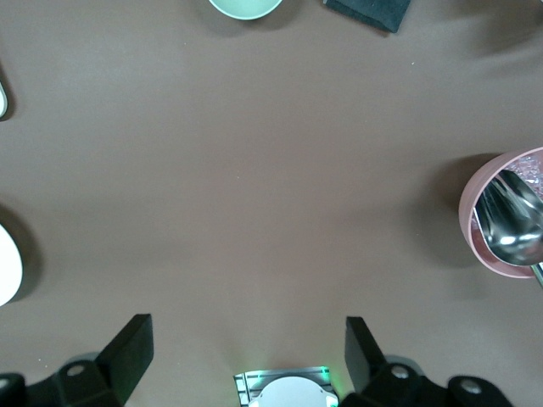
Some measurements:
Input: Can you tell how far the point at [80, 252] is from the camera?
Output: 587 millimeters or so.
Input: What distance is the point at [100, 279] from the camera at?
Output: It's roughly 605 millimeters from the lens.
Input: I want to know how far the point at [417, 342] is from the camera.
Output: The camera is 632 millimeters from the point at [417, 342].
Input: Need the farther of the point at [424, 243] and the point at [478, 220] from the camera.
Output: The point at [424, 243], I'd say.
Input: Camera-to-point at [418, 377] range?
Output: Looks like 102 millimeters.
